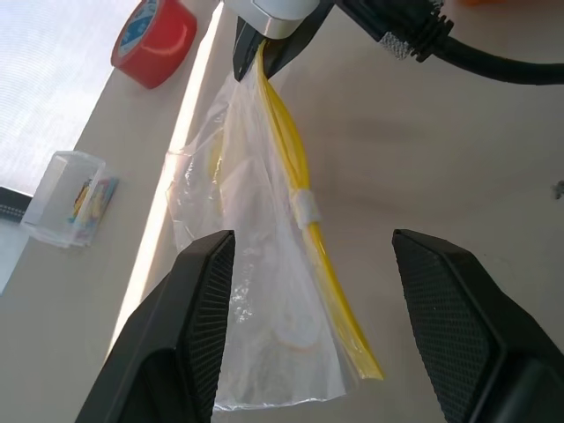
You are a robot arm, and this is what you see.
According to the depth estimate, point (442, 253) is 8 centimetres from the camera.
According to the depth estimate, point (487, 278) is 7 centimetres from the camera.
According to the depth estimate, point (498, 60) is 11 centimetres from the camera.
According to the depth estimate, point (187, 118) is 35 centimetres from the camera.
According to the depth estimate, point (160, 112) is 40 centimetres from the camera.
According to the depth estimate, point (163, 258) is 29 centimetres from the camera.
